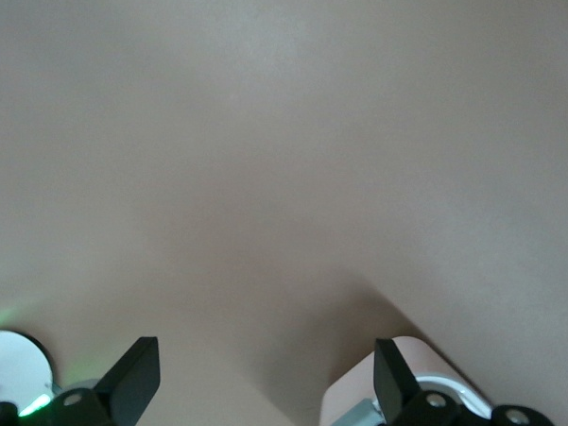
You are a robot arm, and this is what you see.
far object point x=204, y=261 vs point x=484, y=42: Point x=204, y=261
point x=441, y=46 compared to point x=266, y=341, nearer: Point x=441, y=46
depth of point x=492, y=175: 0.484 m
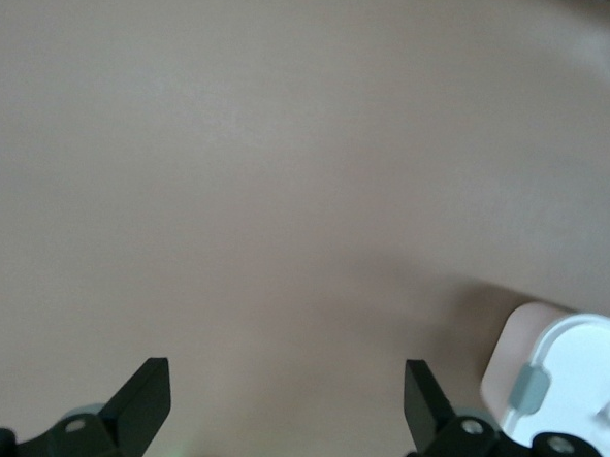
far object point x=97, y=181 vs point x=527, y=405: Point x=97, y=181
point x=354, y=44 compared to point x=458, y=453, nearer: Point x=458, y=453
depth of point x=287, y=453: 0.698 m
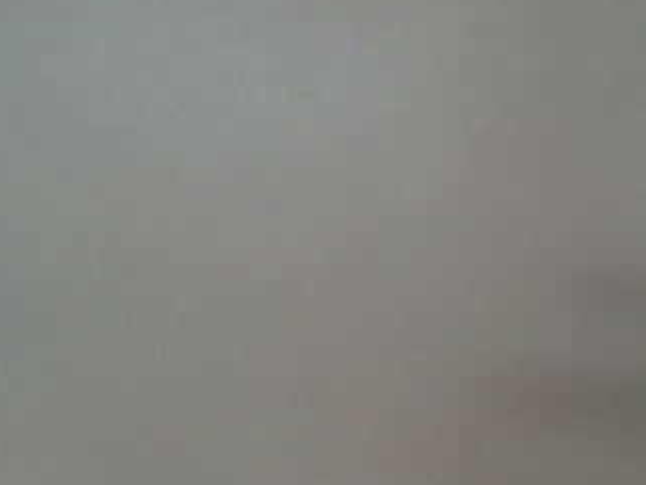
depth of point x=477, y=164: 0.585 m
